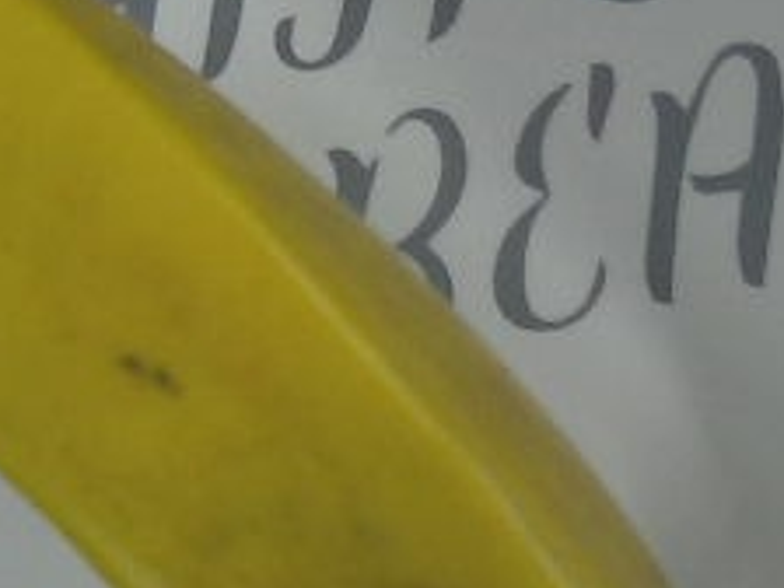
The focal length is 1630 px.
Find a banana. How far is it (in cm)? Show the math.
Location: (22, 211)
Edges: (35, 504), (350, 217)
Apparent size = sqrt((350 - 35)**2 + (504 - 217)**2) = 426 px
Actual size ~ 2.8 cm
Depth = focal length * actual size / apparent size = 1630 * 2.8 / 426 = 10.7 cm
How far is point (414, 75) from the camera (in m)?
0.194
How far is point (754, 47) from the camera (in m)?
0.192
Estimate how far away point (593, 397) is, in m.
0.191
